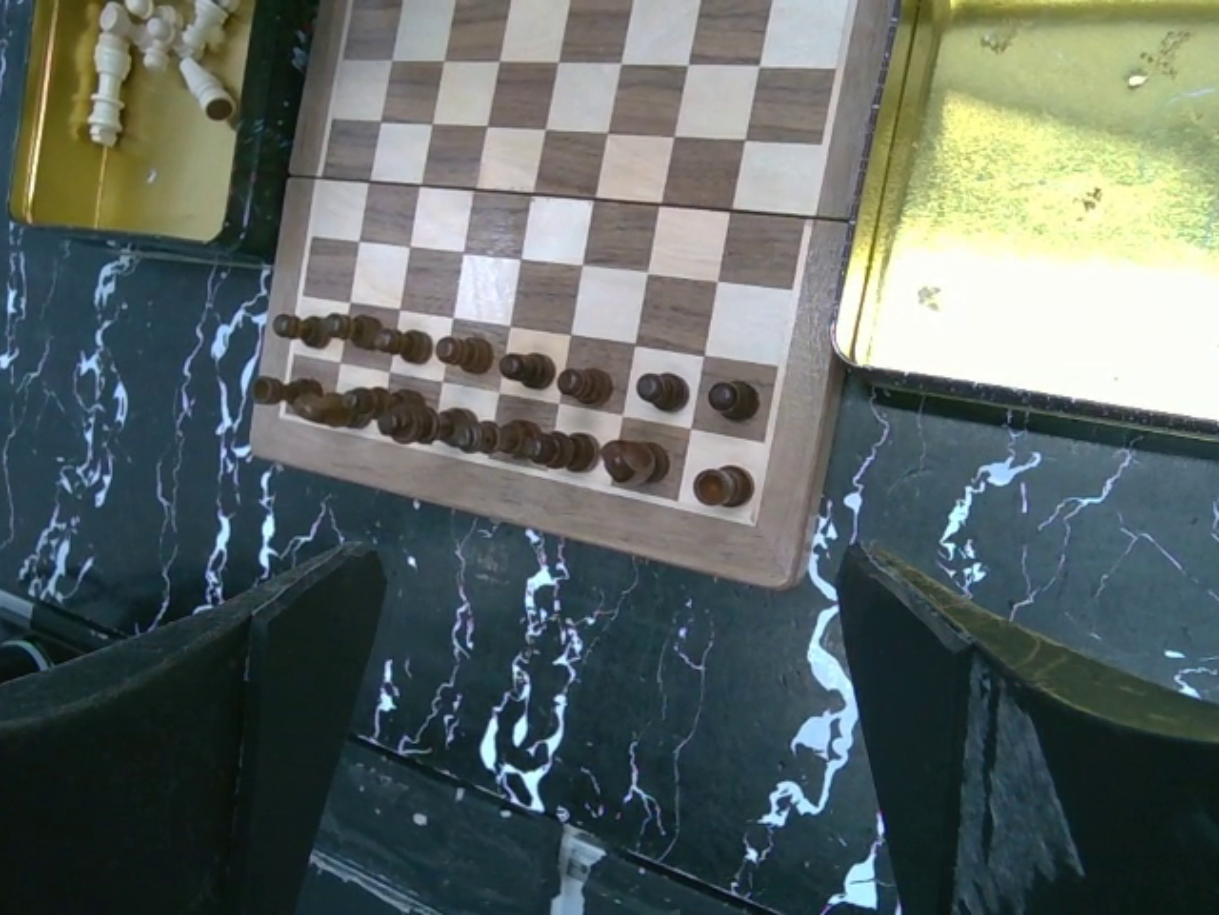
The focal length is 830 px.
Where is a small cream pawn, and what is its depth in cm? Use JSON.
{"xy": [204, 86], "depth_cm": 45.0}
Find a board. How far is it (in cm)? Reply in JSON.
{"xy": [637, 275], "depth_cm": 34.4}
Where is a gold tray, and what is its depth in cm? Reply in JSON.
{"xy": [1153, 243], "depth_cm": 29.2}
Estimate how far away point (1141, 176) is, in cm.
29.3
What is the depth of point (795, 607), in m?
0.343
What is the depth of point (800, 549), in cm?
32.0
